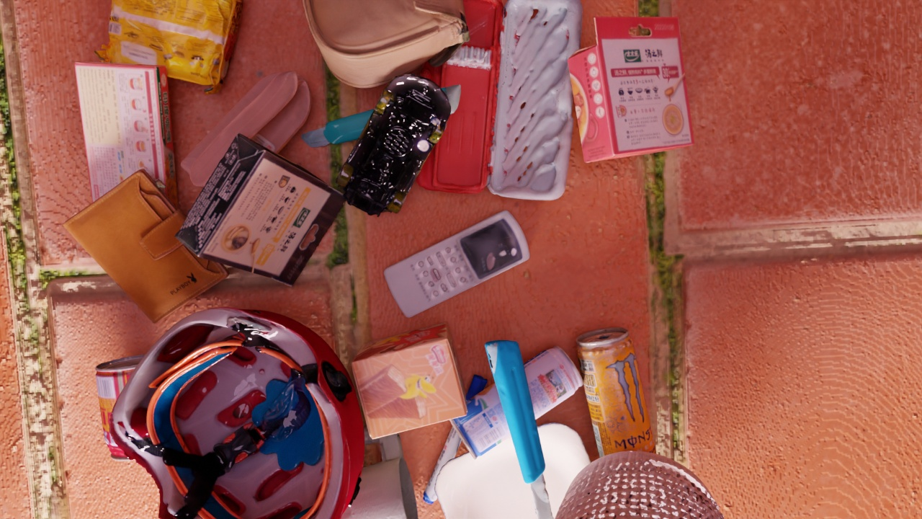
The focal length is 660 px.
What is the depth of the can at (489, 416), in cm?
67.1
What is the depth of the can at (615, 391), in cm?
68.0
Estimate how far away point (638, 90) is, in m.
0.619
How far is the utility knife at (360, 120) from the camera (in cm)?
65.4
